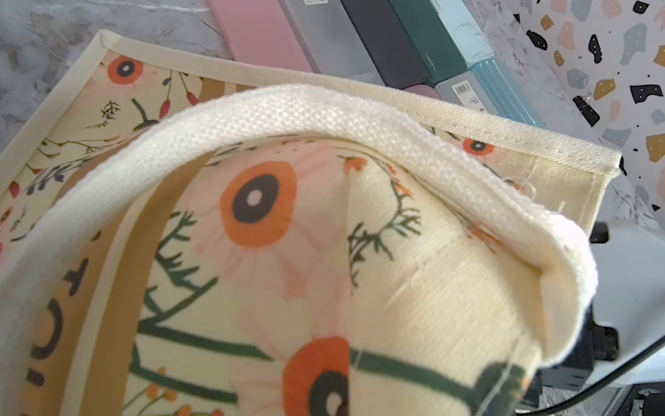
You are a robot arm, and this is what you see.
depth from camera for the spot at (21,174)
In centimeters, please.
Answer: 28.6 centimeters.
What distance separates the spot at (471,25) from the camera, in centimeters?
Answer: 58.0 centimeters.
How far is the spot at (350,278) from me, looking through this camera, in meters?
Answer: 0.098 meters.
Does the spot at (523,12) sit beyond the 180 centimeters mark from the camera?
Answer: No.
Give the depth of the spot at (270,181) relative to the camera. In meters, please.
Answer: 0.121 meters.
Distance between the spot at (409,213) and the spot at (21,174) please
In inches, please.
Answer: 11.3 inches.
